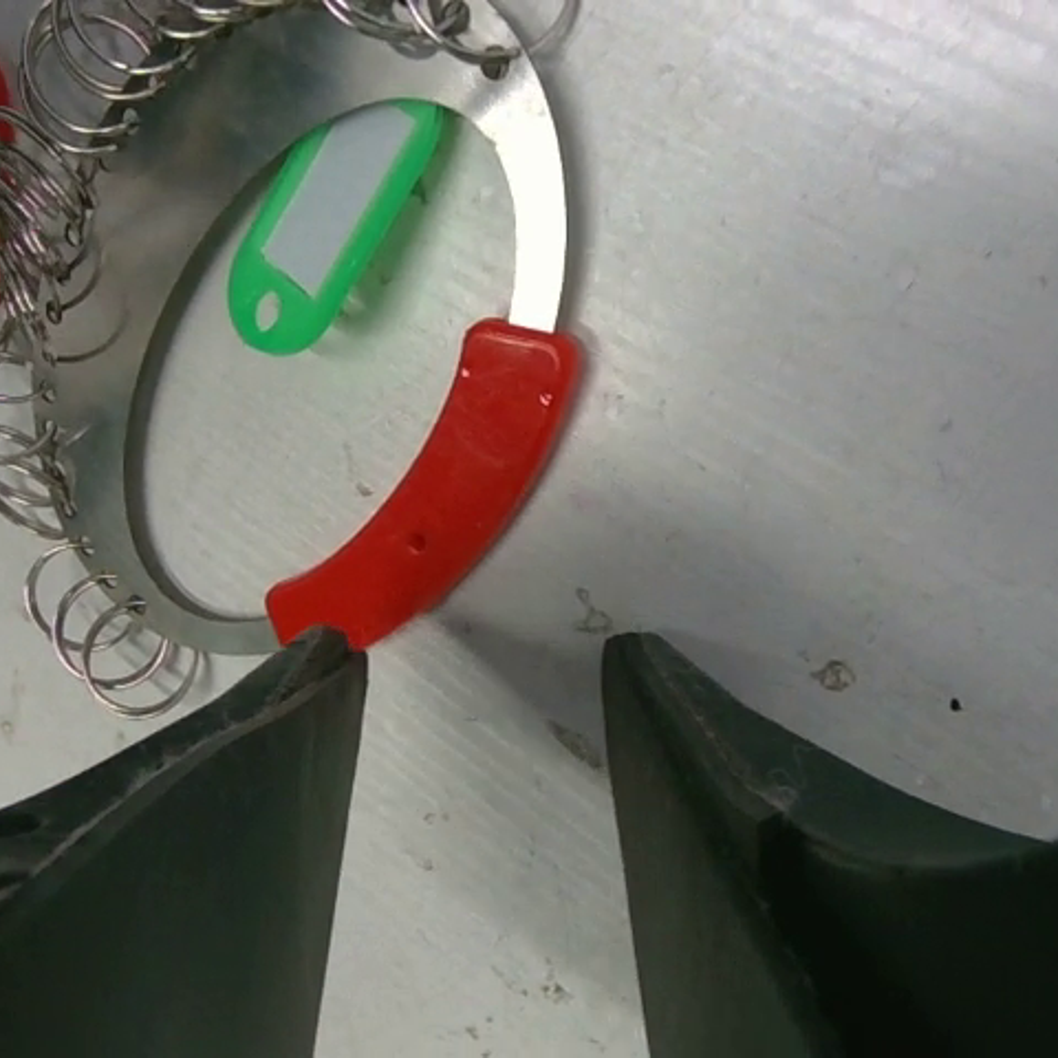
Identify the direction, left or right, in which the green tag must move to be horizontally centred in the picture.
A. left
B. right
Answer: B
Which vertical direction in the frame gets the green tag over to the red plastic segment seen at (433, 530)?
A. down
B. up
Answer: A
